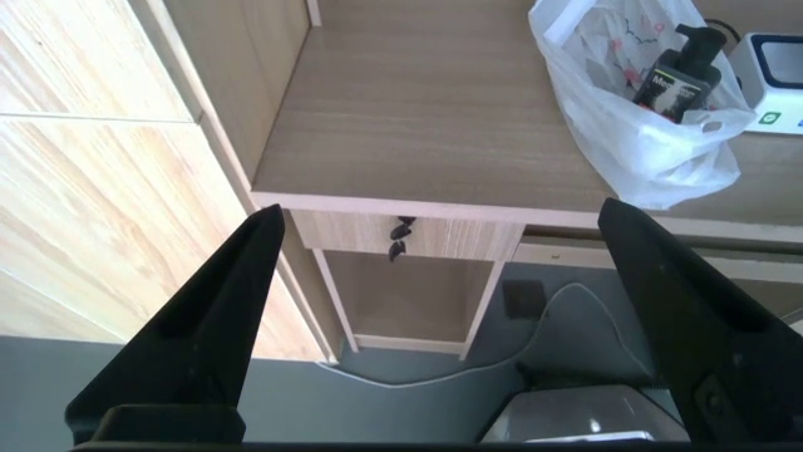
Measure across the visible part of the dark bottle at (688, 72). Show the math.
Actual size ≈ 6.1 cm
Endpoints: (660, 56), (713, 87)
Size in the image = √((713 - 660)² + (87 - 56)²) = 61 px
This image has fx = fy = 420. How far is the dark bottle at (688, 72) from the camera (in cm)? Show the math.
Depth = focal length × actual size / size in the image = 420 × 6.1 / 61 = 42.0 cm
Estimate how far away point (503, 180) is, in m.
0.472
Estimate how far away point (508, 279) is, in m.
1.199
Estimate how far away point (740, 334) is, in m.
0.080
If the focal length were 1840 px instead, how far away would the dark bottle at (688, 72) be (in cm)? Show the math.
Depth = focal length × actual size / size in the image = 1840 × 6.1 / 61 = 184.0 cm
